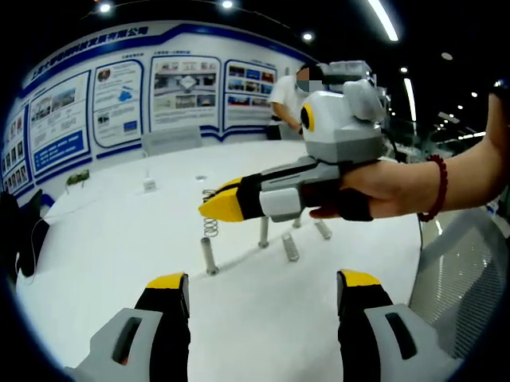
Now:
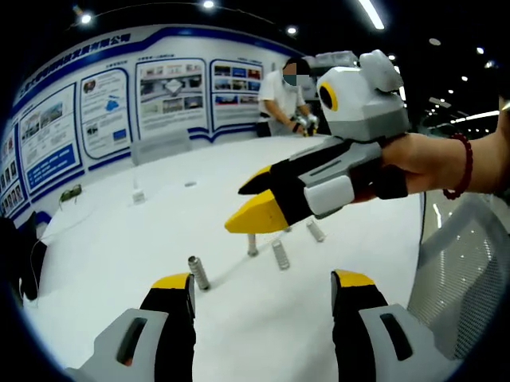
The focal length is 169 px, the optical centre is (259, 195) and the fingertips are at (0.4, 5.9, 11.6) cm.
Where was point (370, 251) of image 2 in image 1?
[373, 252]
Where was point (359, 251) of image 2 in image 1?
[364, 250]
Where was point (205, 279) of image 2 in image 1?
[212, 263]
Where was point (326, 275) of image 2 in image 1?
[332, 271]
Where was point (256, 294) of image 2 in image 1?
[264, 282]
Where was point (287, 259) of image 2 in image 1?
[296, 252]
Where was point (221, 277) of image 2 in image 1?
[230, 263]
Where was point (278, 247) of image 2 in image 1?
[288, 240]
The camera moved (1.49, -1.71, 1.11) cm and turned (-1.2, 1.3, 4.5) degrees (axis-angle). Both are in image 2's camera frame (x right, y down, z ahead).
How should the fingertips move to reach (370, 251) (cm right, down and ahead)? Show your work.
Match in image 1: (373, 252)
Lens distortion: too large to triangulate
Estimated depth ≈ 23.1 cm
Right of the camera ≈ 18.9 cm
Down from the camera ≈ 9.7 cm
From the fingertips = (right, down, depth) - fingertips = (18.9, 9.7, 23.1) - (0.4, 5.9, 11.6) = (18.5, 3.8, 11.5) cm
If I closed now, would that point be between the fingertips? no
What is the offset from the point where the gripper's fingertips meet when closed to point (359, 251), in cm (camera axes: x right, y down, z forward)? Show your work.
Match in image 1: (364, 250)
Lens distortion: large, but it has little effect on this depth
Corrected for the turn = (364, 250) rotated by (1.2, -1.3, -4.5) degrees = (362, 237)
Shift in y = 237 - 251 = -14 px
Pixels from centre = 237 - 195 = 42 px
Depth = (focal length × move down - pixels from centre × move ahead) / shift = (169 × (-1.71) - 42 × 1.11) / (-14) = (-288.99 - 46.62) / (-14) = -335.61 / (-14) = 24.0 cm
Right of the camera ≈ 17.1 cm
Down from the camera ≈ 9.6 cm
From the fingertips = (right, down, depth) - fingertips = (17.1, 9.6, 24.0) - (0.4, 5.9, 11.6) = (16.7, 3.7, 12.4) cm
If I closed now, would that point be between the fingertips? no
